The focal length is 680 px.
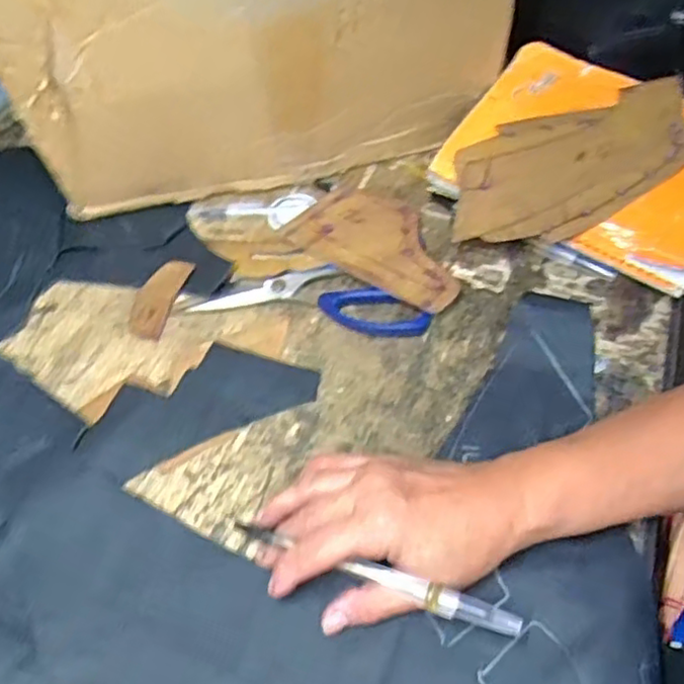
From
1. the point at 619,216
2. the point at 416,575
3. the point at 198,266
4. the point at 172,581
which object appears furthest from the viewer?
the point at 198,266

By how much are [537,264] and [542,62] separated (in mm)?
164

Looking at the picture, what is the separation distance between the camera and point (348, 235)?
0.50 metres

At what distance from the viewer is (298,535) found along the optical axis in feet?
1.17

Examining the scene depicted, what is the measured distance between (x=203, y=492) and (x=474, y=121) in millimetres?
334

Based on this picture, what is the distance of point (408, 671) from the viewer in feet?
1.12

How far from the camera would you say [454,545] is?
0.33 metres

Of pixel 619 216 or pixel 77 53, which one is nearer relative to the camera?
pixel 77 53

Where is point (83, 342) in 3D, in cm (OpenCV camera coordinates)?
(-18.5, 0.0, 48.4)

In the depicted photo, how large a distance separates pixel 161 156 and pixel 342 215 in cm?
13.9

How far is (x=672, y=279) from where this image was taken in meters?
0.44

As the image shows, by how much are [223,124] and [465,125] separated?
0.596ft

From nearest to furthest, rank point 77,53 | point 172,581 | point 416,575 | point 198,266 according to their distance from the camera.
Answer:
point 416,575
point 172,581
point 77,53
point 198,266

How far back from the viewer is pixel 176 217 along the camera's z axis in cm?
53.6

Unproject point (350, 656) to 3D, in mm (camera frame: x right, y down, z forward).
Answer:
(4, 159, 344)

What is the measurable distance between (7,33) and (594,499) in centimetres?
41.3

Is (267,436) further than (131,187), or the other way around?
(131,187)

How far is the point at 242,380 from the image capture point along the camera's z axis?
452mm

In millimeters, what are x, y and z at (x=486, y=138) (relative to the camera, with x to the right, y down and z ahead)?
(108, -152, 506)

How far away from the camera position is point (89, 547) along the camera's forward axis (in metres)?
0.39

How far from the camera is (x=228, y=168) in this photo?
52.2 cm

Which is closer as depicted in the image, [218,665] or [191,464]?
[218,665]

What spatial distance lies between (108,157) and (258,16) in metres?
0.15
